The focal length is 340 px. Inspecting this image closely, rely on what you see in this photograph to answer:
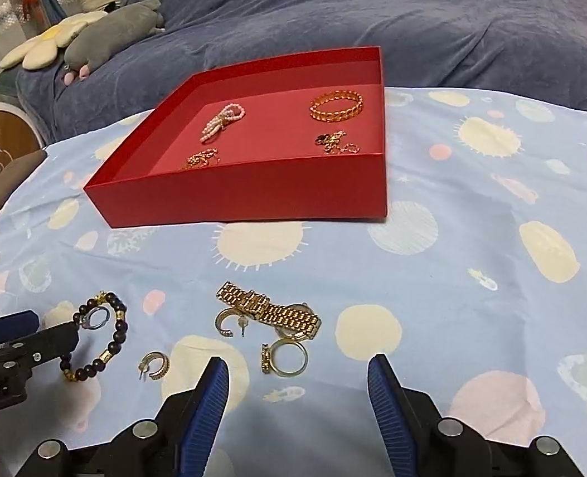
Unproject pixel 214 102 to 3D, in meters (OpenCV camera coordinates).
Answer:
(-0.105, -0.183, 0.427)

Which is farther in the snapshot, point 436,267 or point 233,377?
point 436,267

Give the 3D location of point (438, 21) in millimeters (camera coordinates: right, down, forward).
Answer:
(336, -523, 641)

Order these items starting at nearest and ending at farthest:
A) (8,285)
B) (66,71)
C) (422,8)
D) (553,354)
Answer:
(553,354), (8,285), (422,8), (66,71)

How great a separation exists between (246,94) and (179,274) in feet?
0.932

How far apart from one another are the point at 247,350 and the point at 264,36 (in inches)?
32.08

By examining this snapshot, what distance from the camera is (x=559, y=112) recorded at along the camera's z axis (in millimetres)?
291

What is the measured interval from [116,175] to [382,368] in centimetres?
28.5

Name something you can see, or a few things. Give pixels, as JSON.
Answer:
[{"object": "gold ring", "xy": [288, 357]}]

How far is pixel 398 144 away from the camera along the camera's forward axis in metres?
0.277

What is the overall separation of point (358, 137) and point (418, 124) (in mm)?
63

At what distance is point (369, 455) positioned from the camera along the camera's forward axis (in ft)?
0.410

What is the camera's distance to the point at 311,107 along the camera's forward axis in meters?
0.332

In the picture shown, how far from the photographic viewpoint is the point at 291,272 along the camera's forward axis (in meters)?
0.206

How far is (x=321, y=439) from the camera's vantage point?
135mm

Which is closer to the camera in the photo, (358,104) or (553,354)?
(553,354)

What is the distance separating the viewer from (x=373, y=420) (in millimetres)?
136

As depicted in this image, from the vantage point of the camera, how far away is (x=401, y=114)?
31.6 cm
